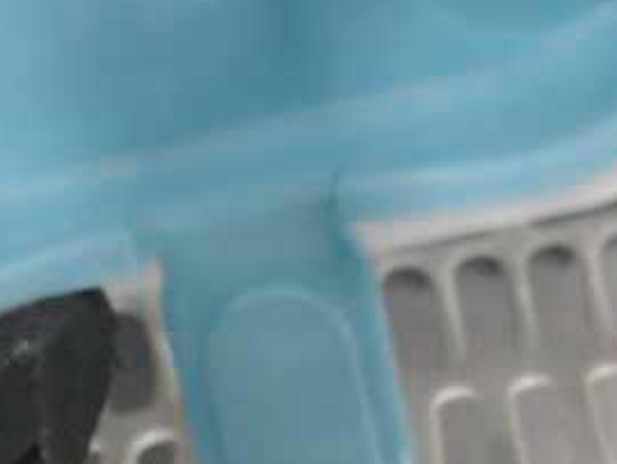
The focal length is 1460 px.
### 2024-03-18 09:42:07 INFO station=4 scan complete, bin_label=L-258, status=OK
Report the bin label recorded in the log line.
The bin label is L-258.

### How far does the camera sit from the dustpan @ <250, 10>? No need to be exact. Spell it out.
Eighteen centimetres.

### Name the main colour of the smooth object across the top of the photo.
Blue

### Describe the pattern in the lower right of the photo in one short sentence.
It has rows of long, rounded slots or recesses.

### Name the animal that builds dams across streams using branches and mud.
The beaver

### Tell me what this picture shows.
A blurry close-up shows a smooth blue plastic object with a strip extending downward over a light grey slotted surface, with a dark object at the lower left.

